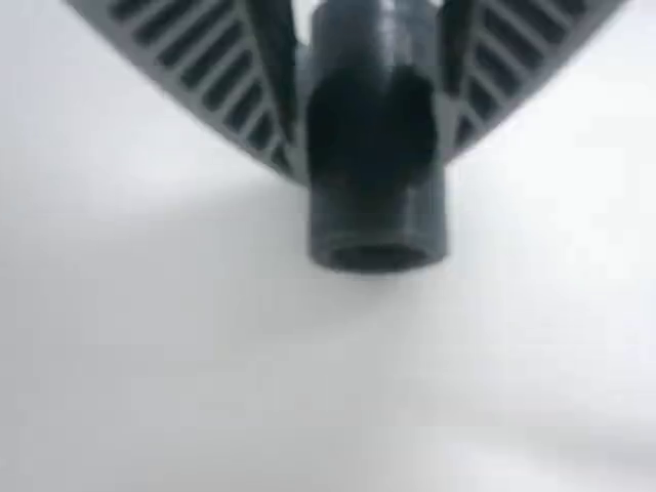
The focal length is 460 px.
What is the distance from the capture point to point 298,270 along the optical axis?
146mm

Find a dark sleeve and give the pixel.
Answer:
(377,214)

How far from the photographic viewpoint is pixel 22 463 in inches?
7.01

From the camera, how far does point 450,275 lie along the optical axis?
14.0 centimetres

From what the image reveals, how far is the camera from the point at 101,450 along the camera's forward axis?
17.2cm

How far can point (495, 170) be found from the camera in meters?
0.136

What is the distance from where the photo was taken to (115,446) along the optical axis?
17.1 cm

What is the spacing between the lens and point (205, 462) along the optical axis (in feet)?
0.548

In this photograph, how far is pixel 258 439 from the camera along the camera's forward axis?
16.2 cm
